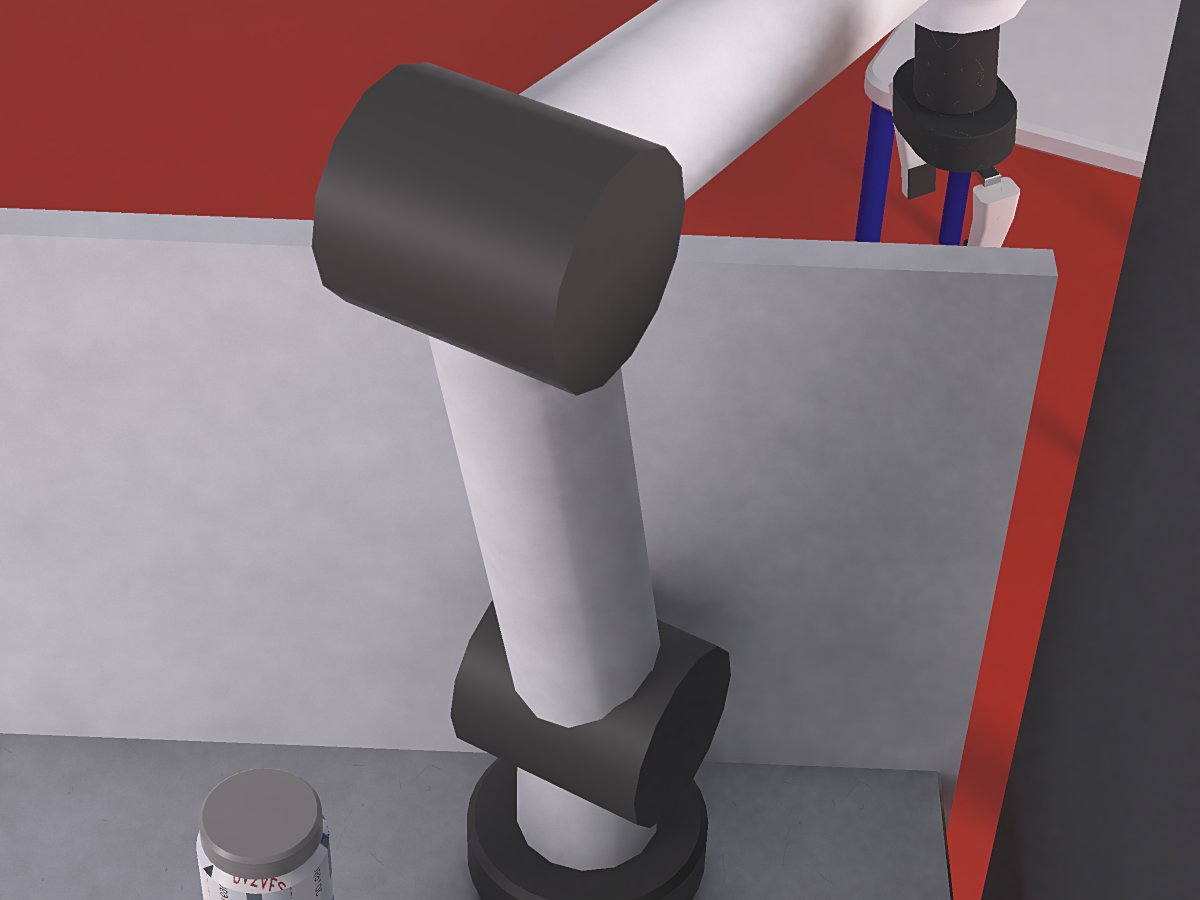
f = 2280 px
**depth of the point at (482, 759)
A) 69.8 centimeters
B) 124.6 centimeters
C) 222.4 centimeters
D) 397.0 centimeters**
B) 124.6 centimeters

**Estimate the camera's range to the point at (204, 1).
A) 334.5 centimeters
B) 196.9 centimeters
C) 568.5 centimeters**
A) 334.5 centimeters

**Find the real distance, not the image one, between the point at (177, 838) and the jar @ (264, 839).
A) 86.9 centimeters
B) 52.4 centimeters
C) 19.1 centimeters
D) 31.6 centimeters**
C) 19.1 centimeters

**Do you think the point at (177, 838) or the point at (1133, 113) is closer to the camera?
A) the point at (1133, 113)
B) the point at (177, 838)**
B) the point at (177, 838)

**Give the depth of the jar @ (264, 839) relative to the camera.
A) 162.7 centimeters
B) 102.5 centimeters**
B) 102.5 centimeters

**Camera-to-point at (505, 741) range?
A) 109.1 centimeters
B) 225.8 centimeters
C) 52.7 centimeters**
A) 109.1 centimeters

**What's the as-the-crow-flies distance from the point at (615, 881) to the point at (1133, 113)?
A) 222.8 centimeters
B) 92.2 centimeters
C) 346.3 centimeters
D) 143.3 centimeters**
D) 143.3 centimeters

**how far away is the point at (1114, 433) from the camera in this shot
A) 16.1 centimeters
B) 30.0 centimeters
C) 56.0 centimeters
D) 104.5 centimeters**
D) 104.5 centimeters

